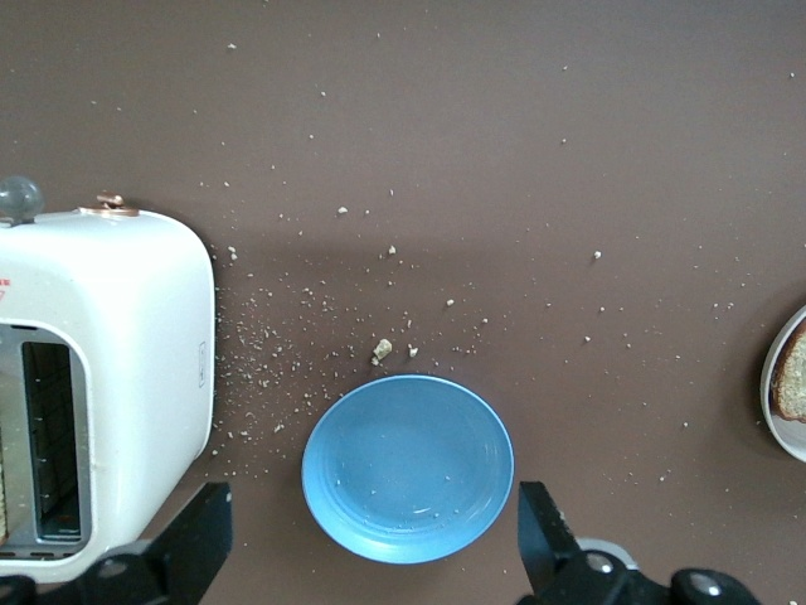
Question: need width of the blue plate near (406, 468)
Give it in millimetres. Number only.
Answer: 197

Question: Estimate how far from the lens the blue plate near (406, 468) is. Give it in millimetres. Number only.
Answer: 472

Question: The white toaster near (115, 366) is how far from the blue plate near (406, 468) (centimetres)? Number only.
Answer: 29

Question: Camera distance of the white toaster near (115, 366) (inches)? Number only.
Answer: 11

